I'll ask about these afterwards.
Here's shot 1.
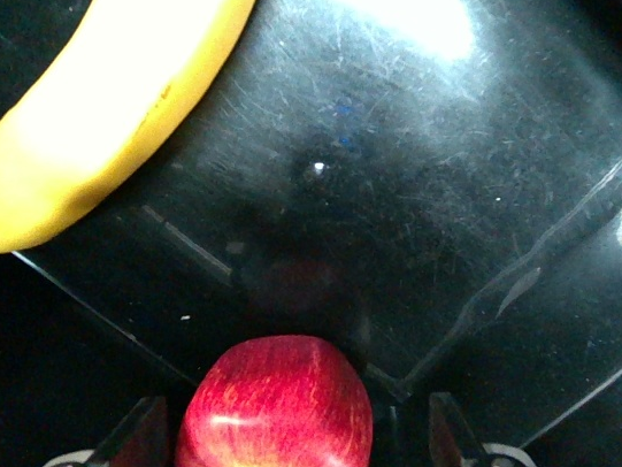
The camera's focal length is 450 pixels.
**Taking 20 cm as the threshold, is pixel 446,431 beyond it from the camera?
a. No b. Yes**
a.

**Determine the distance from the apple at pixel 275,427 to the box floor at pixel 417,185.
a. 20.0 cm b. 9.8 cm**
b.

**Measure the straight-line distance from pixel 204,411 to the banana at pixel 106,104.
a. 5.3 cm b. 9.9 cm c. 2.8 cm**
b.

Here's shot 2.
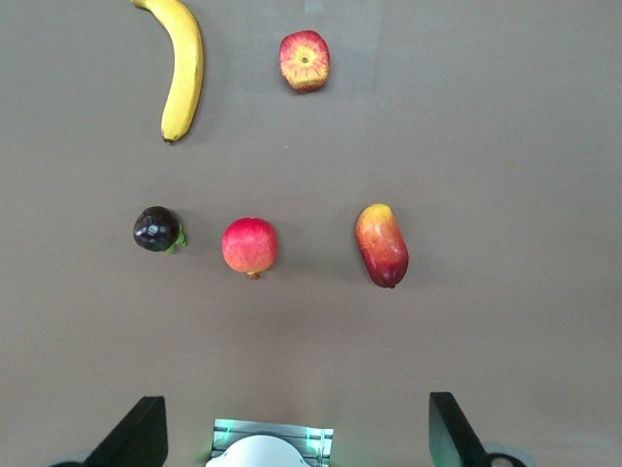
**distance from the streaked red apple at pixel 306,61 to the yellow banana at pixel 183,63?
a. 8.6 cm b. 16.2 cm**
b.

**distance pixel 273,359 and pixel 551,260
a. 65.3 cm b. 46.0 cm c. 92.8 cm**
b.

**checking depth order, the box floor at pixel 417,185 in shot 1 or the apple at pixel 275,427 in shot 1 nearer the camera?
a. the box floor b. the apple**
b.

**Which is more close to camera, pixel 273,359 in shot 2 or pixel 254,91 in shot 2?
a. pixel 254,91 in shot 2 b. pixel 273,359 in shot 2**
a.

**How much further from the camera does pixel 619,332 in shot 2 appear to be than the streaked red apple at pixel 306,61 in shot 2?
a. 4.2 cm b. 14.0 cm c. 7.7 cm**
b.

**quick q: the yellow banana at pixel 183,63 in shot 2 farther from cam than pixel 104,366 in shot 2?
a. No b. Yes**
a.

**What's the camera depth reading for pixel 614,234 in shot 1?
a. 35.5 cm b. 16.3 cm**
b.

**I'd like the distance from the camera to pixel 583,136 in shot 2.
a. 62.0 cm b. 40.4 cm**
a.

